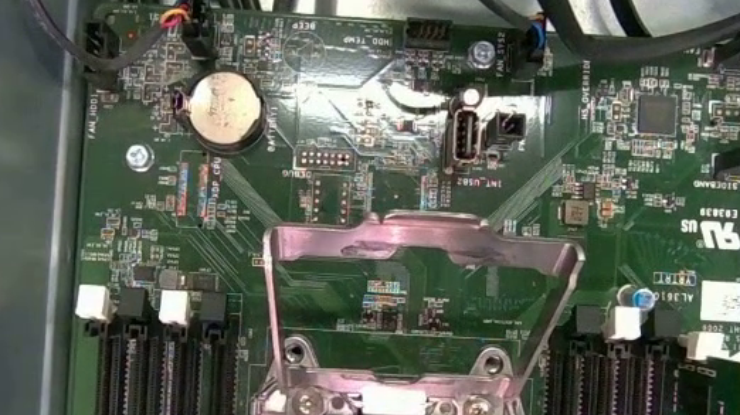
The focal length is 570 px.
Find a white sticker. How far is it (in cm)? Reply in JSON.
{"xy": [720, 300], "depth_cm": 16.1}
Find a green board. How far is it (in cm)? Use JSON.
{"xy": [336, 97], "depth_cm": 15.9}
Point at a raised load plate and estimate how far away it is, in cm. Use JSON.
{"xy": [420, 237], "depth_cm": 15.9}
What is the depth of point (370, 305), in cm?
15.8
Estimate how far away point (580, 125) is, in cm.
16.1
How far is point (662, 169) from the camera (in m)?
0.161
